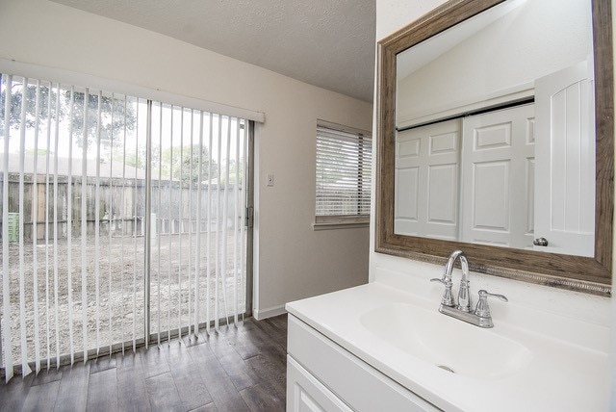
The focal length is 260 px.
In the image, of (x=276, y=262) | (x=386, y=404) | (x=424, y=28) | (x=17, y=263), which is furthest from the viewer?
(x=276, y=262)

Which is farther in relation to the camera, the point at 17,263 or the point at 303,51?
the point at 303,51

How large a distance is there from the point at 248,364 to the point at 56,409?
100cm

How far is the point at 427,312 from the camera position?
922mm

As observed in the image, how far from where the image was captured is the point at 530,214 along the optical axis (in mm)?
805

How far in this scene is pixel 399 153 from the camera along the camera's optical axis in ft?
3.79

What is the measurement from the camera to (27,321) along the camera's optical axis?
62.7 inches

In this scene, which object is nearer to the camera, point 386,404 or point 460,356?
point 386,404

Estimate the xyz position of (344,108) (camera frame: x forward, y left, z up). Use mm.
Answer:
(3002, -414, 1121)

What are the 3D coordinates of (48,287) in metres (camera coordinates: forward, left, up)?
(1.63, 1.61, -0.51)

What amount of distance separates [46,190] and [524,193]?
2.40m

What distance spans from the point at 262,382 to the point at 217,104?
205cm

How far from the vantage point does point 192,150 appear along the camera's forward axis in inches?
81.4

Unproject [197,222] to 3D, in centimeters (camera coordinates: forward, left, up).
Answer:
(212, 89, -14)

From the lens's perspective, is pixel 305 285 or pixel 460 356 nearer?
pixel 460 356

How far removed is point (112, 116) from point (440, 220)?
210 cm

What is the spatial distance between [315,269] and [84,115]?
2280 millimetres

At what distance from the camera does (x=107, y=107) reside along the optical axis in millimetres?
1754

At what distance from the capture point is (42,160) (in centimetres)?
160

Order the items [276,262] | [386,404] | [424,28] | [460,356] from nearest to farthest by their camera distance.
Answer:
1. [386,404]
2. [460,356]
3. [424,28]
4. [276,262]

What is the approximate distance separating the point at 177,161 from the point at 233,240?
799 mm

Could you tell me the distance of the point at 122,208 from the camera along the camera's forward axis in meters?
1.84

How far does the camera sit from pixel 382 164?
3.95 ft
